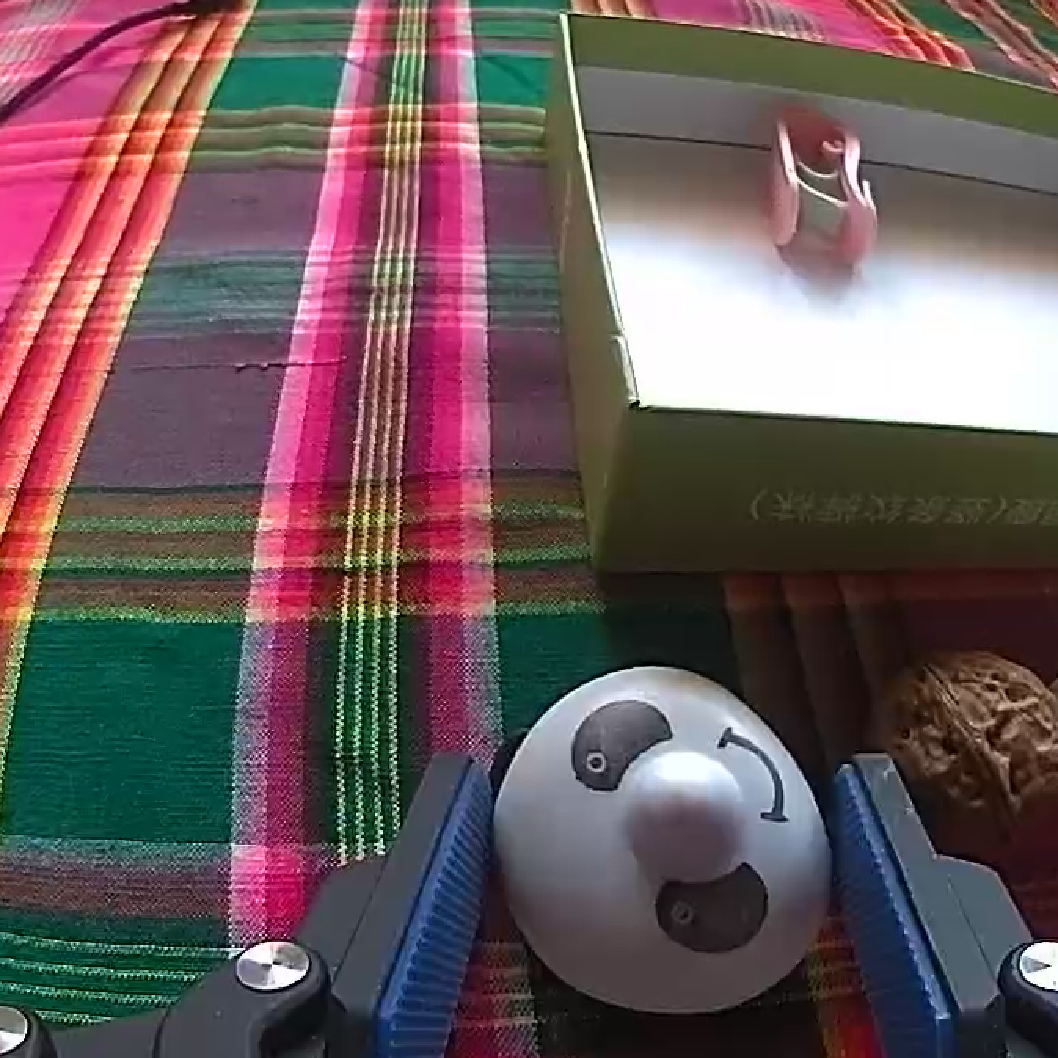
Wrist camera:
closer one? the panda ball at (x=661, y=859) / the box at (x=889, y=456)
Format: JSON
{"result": "panda ball"}
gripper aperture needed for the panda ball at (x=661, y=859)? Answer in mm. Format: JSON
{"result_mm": 39}
